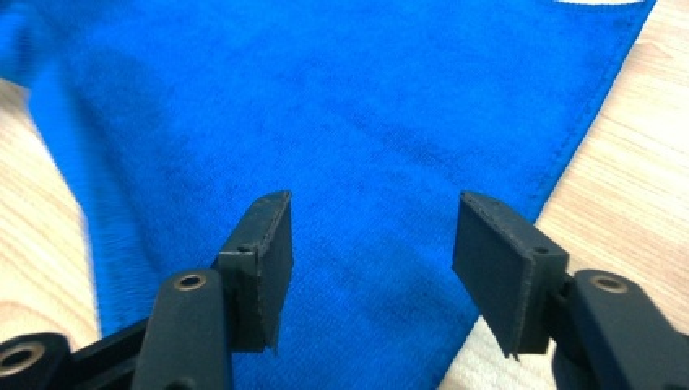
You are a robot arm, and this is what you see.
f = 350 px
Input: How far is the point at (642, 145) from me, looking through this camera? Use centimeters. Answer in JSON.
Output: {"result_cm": 15.7}
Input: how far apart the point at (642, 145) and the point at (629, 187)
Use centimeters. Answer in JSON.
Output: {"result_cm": 2.7}
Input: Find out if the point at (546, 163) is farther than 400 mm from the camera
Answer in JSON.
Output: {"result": false}
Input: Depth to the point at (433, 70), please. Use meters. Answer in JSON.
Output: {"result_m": 0.185}
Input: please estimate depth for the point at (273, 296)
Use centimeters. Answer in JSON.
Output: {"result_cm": 7.8}
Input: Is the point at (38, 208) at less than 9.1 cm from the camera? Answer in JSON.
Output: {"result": false}
